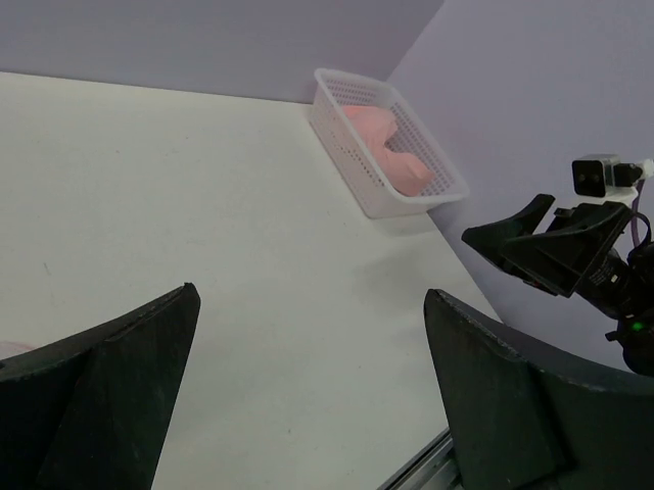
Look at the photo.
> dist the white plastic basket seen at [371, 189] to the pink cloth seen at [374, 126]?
Roughly 16.8 cm.
